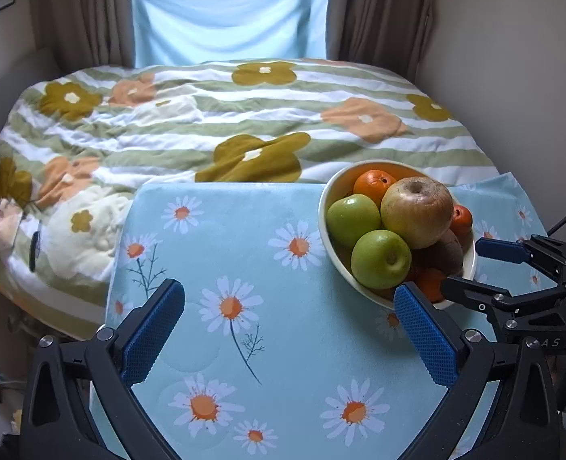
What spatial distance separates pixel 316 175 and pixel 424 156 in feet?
1.192

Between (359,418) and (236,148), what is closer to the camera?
(359,418)

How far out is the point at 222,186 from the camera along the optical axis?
0.309m

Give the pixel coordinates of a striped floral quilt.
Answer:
(211,125)

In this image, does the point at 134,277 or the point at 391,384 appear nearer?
the point at 391,384

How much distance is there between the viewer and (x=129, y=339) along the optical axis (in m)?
0.068

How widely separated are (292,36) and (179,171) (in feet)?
3.688

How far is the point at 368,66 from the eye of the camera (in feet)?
3.365

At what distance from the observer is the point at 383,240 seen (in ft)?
0.619

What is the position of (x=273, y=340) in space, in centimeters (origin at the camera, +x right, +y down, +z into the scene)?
(-0.9, 10.1, 21.3)

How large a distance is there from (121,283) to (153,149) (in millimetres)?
530

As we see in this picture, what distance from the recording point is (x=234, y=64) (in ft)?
2.943

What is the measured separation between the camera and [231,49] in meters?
1.109

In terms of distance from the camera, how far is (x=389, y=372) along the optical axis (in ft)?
0.634

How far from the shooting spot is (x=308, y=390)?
18.7cm

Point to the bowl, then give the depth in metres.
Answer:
[325, 214], 0.249 metres

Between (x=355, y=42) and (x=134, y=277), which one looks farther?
(x=355, y=42)

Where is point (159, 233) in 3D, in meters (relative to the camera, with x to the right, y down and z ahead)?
(-0.145, 0.006, 0.266)

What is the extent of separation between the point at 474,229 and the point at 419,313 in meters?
0.299
